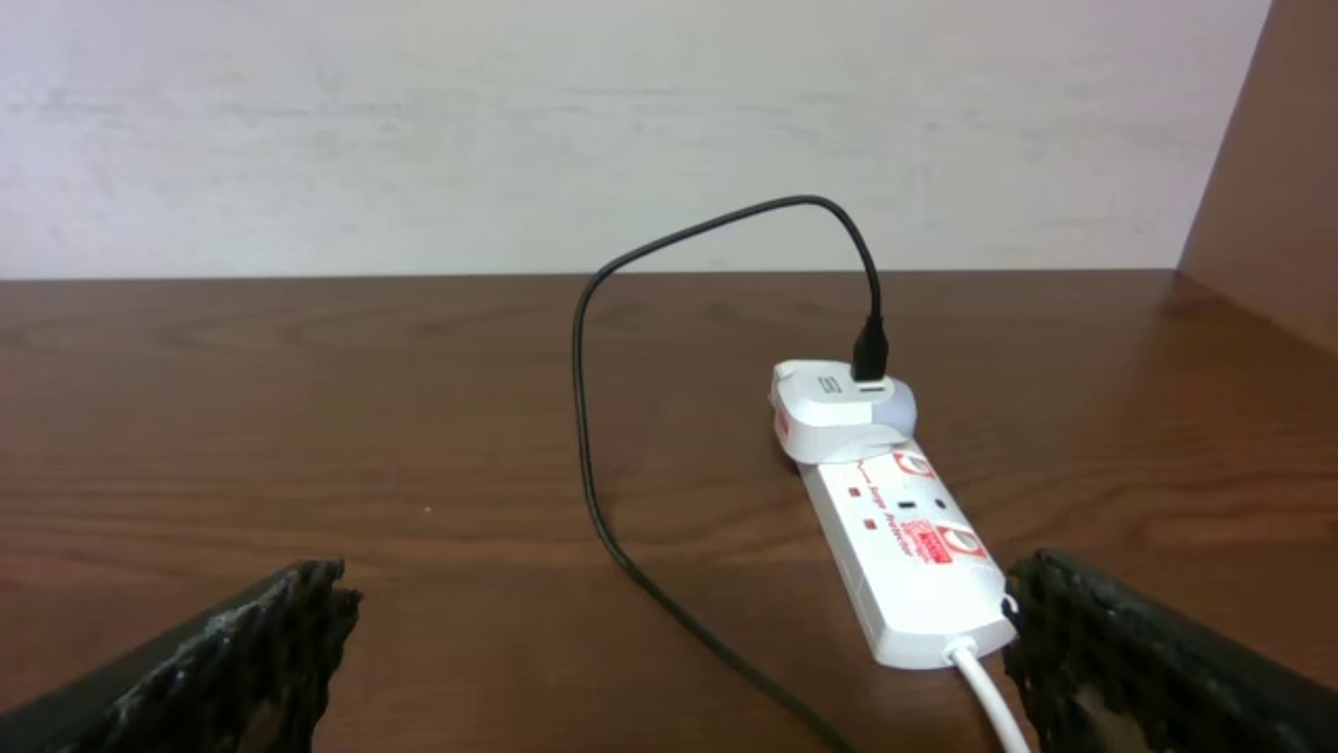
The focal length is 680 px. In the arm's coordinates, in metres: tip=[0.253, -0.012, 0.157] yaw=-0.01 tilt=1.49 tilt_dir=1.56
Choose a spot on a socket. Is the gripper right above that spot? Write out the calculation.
Socket: at (900, 532)
Going straight down, the gripper lands: below the picture
Offset right in the picture ≈ 0.105 m
Offset up in the picture ≈ 0.168 m
Picture right, in the arm's axes = (cos(yaw), sin(yaw)) = (cos(-0.01), sin(-0.01)) = (1.000, -0.010)
Picture up, in the arm's axes = (-sin(yaw), cos(yaw)) = (0.010, 1.000)
Move = offset right × picture right + offset up × picture up = 0.105 × (1.000, -0.010) + 0.168 × (0.010, 1.000) = (0.107, 0.167) m
New position = tip + move = (0.253, -0.012) + (0.107, 0.167) = (0.360, 0.155) m
Length of the move = √(0.107² + 0.167²) = 0.198 m
Lined up (within 0.02 m)? 0.198 ≥ 0.02, so no
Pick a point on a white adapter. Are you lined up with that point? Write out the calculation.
White adapter: at (831, 408)
Going straight down, the gripper lands: below the picture
Offset right in the picture ≈ 0.083 m
Offset up in the picture ≈ 0.225 m
Picture right, in the arm's axes = (cos(yaw), sin(yaw)) = (cos(-0.01), sin(-0.01)) = (1.000, -0.010)
Picture up, in the arm's axes = (-sin(yaw), cos(yaw)) = (0.010, 1.000)
Move = offset right × picture right + offset up × picture up = 0.083 × (1.000, -0.010) + 0.225 × (0.010, 1.000) = (0.085, 0.224) m
New position = tip + move = (0.253, -0.012) + (0.085, 0.224) = (0.338, 0.212) m
Length of the move = √(0.085² + 0.224²) = 0.240 m
Lined up (within 0.02 m)? 0.240 ≥ 0.02, so no
